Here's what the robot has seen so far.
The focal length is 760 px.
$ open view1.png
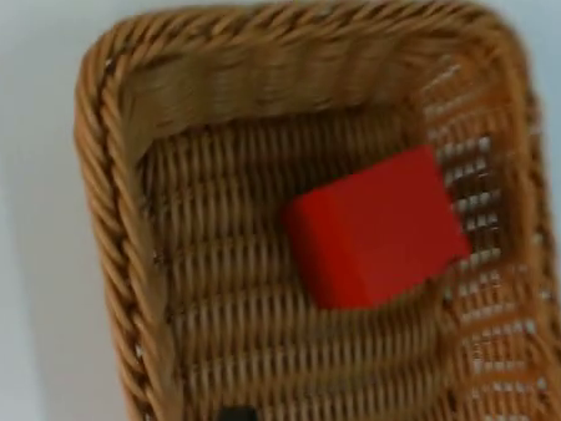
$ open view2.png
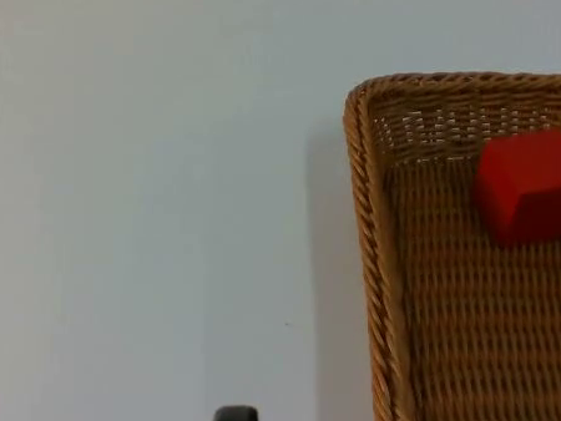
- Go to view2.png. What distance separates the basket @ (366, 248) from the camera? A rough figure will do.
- ~43 cm
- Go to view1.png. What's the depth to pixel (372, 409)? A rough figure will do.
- ~34 cm
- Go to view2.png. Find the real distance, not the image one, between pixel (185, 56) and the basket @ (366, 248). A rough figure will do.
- ~29 cm
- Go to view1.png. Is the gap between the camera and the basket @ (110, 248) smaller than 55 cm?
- Yes
